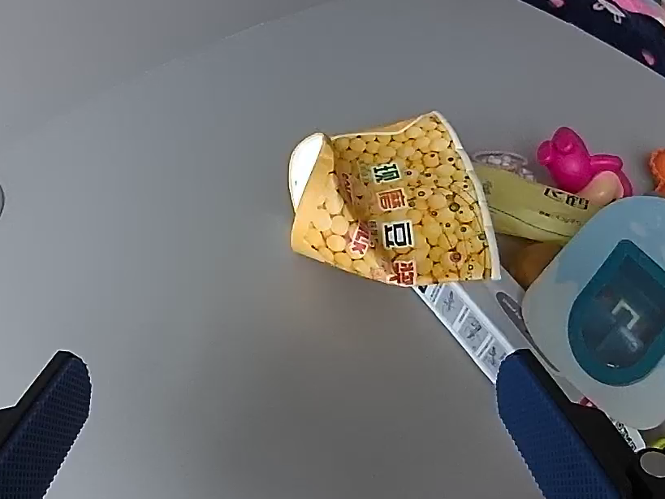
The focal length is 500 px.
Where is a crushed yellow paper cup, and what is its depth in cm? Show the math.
Location: (390, 204)
Opposite edges: (294, 209), (483, 194)
Apparent span = sqrt((483 - 294)^2 + (209 - 194)^2) = 190 px
Real span: about 7.7 cm
Distance = focal length * real span / apparent span = 500 * 7.7 / 190 = 20.3 cm
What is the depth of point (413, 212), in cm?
19.8
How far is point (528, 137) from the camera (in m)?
0.31
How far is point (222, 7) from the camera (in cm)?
34.6
